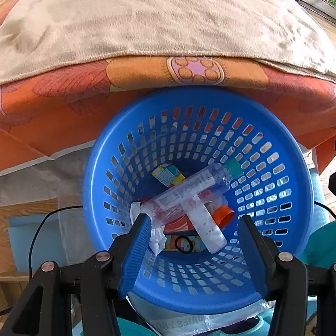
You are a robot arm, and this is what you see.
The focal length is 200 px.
width of the orange cap at (224, 216) in scene - 40 millimeters
range to the long white wrapper at (206, 226) - 354 millimeters
distance the blue perforated basket at (296, 197) to the long white wrapper at (206, 226) - 185 millimeters
distance from camera to the blue perforated basket at (296, 197) - 218 millimeters
the bed at (33, 108) camera range - 131 millimeters
